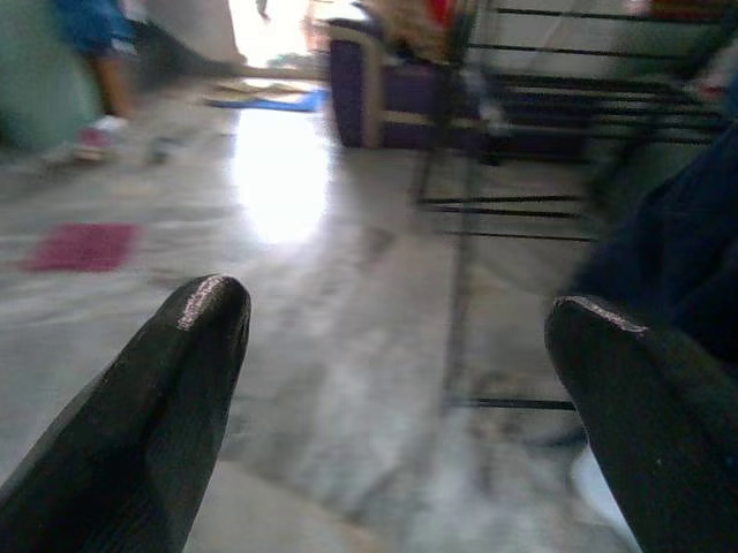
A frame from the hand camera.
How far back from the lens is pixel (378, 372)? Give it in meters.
~1.02 meters

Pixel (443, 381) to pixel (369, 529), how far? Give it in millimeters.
~340 millimeters

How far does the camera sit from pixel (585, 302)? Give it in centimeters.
~9 centimeters

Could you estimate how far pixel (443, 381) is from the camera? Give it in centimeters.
~101 centimeters

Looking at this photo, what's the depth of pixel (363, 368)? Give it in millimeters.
~1032 millimeters

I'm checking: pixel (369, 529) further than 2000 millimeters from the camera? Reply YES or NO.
NO

